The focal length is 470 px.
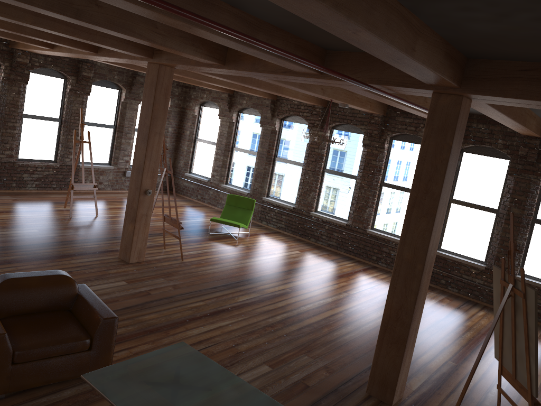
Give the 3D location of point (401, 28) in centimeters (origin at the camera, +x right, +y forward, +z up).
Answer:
(84, 300, 98)

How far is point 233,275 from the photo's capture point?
24.9 ft

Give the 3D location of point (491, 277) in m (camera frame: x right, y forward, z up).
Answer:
(4.01, 8.52, -1.74)

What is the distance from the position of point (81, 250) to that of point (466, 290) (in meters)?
6.87

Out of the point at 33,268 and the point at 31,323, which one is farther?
the point at 33,268

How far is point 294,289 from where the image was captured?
24.6ft

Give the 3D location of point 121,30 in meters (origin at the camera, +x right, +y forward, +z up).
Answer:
(-1.50, 4.70, 1.51)

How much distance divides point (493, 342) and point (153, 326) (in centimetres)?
487

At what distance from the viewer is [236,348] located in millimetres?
5228

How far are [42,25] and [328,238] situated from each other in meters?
7.19

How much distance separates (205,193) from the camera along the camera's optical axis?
13.0 meters

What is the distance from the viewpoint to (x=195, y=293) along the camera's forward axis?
6565 millimetres

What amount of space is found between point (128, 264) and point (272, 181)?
17.3 ft

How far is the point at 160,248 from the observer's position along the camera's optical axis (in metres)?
8.34

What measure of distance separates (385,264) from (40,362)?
730 cm

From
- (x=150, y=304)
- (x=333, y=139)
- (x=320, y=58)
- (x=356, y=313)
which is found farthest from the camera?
(x=333, y=139)

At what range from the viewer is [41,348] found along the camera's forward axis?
381 centimetres

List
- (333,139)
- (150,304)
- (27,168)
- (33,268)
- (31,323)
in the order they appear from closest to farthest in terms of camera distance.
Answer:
(31,323) → (150,304) → (33,268) → (333,139) → (27,168)

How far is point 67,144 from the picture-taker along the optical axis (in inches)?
439

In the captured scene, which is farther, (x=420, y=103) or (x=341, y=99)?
(x=341, y=99)

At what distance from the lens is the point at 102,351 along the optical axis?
417cm

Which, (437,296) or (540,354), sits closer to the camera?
(540,354)

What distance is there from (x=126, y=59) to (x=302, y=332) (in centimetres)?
479
